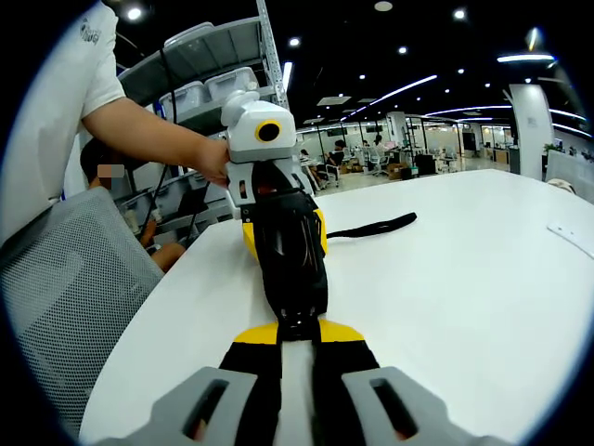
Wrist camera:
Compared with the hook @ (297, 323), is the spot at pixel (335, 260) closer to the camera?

nope

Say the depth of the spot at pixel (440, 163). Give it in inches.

about 151.5 in

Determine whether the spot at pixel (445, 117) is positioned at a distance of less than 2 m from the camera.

nope

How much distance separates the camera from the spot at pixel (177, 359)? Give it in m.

about 0.103 m

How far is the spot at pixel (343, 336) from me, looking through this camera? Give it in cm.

about 8.6 cm

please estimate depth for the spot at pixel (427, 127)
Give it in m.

about 4.310 m

